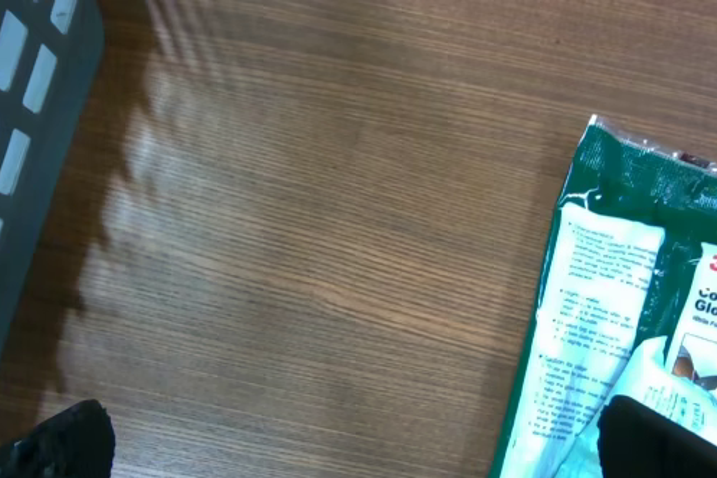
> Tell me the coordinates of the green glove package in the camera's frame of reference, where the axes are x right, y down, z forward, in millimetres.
(160, 4, 231)
